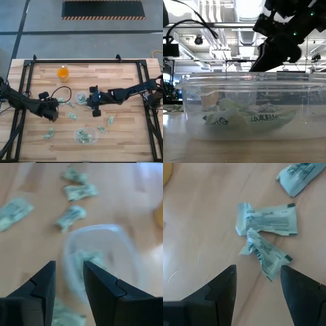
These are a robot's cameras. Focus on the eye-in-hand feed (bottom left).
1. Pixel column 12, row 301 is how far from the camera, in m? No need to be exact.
That's 0.03 m.
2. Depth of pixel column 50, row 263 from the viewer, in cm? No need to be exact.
Close to 10 cm.
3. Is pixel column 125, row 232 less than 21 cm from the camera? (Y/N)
N
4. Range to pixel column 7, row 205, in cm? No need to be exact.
20 cm or so.
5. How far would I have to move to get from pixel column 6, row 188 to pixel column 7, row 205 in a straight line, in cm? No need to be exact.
It's about 4 cm.
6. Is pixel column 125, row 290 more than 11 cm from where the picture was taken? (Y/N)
N
